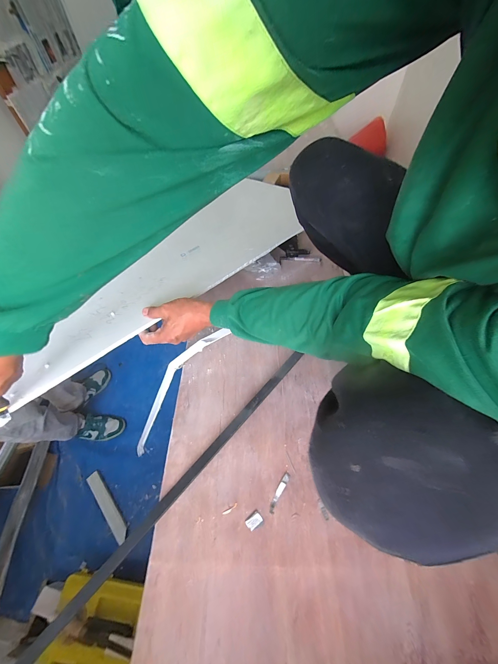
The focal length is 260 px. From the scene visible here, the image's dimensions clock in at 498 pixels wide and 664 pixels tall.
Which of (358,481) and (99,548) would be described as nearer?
(358,481)

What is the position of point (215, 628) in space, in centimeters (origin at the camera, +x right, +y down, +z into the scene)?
(-5.2, 45.8, 39.7)

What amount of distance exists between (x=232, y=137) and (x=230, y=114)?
18mm

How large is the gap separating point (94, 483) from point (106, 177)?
1.317 m

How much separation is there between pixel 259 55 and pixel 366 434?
9.62 inches

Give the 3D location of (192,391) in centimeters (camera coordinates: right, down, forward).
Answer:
(-13.4, 14.2, 61.0)

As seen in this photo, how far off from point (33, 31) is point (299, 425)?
7.618ft

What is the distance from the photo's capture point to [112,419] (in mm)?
1231

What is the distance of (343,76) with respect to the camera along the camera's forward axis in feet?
0.605

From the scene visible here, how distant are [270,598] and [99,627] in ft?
2.300

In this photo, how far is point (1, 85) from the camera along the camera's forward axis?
1.242m

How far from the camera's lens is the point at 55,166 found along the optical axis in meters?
0.173

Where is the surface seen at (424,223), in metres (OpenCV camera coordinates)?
(0.171, -0.105, 0.249)

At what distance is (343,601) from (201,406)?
16.26 inches

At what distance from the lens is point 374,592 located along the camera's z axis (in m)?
0.423

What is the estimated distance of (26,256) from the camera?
21.2cm

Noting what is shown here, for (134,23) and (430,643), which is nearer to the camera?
(134,23)

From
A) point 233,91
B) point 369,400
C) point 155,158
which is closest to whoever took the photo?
point 233,91

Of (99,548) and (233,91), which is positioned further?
(99,548)

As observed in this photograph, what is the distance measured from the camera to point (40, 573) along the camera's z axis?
0.927m

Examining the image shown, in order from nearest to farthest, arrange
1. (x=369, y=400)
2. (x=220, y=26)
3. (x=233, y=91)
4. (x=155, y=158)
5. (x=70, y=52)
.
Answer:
(x=220, y=26), (x=233, y=91), (x=155, y=158), (x=369, y=400), (x=70, y=52)

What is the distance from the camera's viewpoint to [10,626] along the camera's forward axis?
827mm

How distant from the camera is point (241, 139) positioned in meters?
0.194
